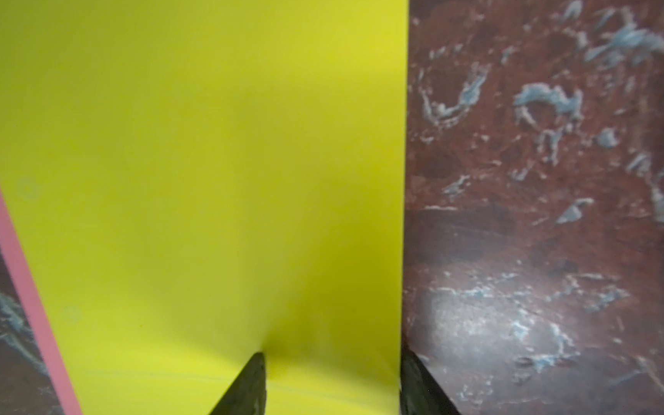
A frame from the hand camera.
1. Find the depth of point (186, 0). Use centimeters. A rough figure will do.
7 cm.
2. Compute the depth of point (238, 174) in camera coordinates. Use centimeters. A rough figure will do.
Point (238, 174) sits about 8 cm away.
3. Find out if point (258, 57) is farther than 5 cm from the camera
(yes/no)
Yes
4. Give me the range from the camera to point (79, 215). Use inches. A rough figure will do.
Somewhere near 4 in.
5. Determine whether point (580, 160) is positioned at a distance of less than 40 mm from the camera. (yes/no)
No
